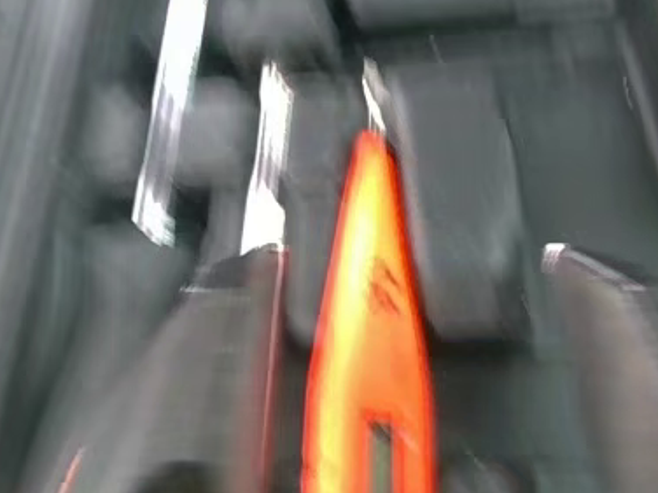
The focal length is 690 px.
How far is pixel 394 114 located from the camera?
12.8 cm

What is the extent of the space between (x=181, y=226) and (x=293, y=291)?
2.6cm

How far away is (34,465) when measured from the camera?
113mm

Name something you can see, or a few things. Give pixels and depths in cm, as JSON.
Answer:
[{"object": "slim all-orange screwdriver", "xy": [363, 406], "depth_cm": 10.1}]

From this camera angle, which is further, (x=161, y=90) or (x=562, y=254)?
(x=161, y=90)

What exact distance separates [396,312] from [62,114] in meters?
0.078

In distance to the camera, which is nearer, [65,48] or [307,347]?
[307,347]

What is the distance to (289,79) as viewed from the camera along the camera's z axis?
0.455ft

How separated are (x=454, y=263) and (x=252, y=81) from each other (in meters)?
0.059

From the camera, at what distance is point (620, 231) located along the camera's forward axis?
12.3 centimetres

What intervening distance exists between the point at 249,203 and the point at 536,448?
0.065 metres

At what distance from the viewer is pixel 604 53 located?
0.455 ft

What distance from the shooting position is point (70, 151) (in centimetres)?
13.7

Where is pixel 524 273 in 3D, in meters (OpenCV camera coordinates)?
(0.035, 0.005, 0.124)

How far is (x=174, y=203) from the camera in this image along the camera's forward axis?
131 millimetres

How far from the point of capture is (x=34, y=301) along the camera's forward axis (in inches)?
4.85

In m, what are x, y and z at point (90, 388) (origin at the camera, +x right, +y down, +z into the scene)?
(-0.039, 0.023, 0.114)
